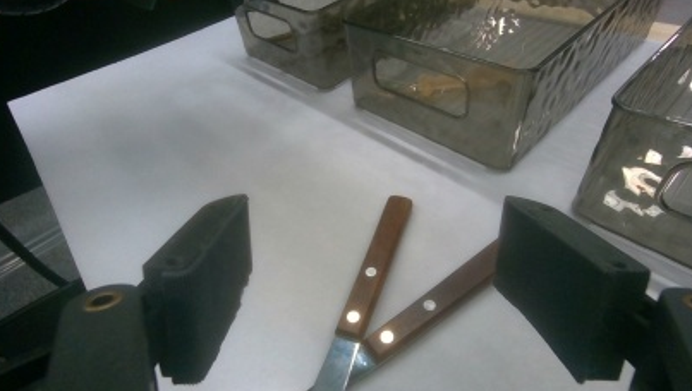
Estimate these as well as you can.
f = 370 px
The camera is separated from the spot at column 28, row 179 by 1.191 m.
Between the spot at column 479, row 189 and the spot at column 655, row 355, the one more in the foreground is the spot at column 655, row 355.
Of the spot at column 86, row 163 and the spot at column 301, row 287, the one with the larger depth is the spot at column 86, row 163.
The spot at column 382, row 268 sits 0.204 m from the camera.
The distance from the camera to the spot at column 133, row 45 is 1.096 m.
